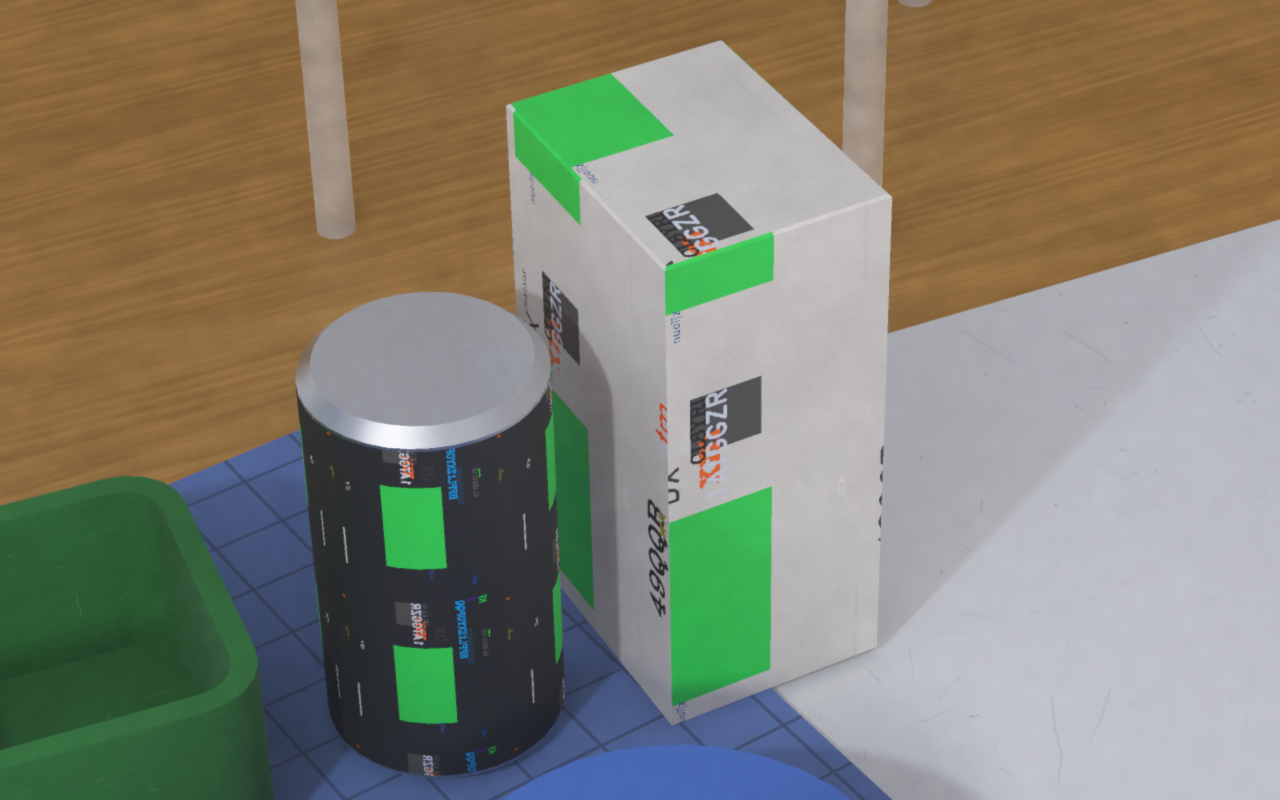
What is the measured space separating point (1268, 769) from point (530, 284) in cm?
24.2

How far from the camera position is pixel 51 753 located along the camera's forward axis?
32.70 inches

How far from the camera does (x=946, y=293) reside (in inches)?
91.26

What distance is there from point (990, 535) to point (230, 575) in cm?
22.5

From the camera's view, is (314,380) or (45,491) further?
(45,491)

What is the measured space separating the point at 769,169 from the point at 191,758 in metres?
0.212

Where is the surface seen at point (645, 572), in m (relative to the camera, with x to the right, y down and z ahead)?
(0.002, 0.047, 0.901)

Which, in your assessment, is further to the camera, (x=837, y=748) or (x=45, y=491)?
(x=45, y=491)

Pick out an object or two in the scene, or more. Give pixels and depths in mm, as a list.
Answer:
- can (434,531): 847 mm

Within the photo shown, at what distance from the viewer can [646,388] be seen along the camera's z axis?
86.0cm

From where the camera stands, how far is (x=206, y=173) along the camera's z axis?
2.455 metres

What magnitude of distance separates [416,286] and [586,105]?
145.8 centimetres

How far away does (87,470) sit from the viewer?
2.178 m

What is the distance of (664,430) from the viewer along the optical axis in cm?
85.8

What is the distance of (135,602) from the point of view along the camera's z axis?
937 mm

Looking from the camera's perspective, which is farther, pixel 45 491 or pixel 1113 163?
pixel 1113 163

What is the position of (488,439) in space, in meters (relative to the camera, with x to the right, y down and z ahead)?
(-0.038, 0.010, 0.835)

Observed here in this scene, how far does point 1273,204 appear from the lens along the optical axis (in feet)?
7.868
